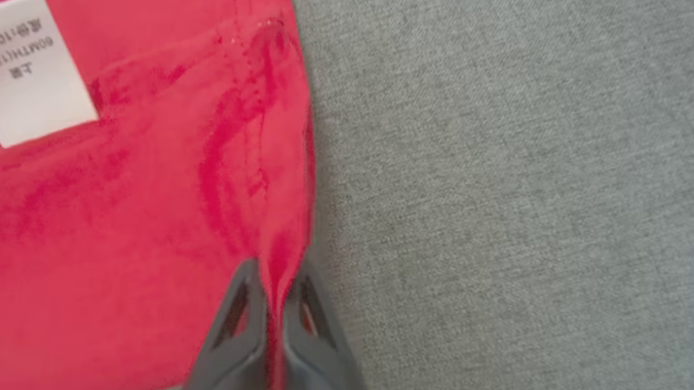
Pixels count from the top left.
Input: What is the depth separation between point x=31, y=221 and point x=127, y=23, the farther of the two in meters? Round it. Answer in JSON.
Output: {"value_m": 0.02}
Input: Checking: how far is point x=546, y=32 from my camera right now in meters? Round it. Answer in JSON.
Output: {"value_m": 0.15}
Input: Depth of point x=302, y=74 from the viewer in meters? Round it. Answer in JSON.
Output: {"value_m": 0.14}
Input: distance camera point x=158, y=347
[meters] Round it. Answer in JSON.
Output: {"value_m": 0.13}
